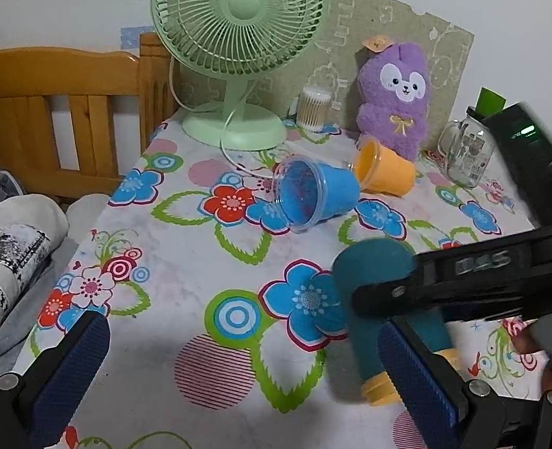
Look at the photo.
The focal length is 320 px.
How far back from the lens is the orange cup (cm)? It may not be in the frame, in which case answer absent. About 40.7 centimetres from the camera.
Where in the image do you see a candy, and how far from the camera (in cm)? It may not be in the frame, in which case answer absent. absent
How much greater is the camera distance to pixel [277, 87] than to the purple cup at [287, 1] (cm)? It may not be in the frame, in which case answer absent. absent
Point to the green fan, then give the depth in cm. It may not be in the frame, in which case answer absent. [242, 8], 30.5 centimetres
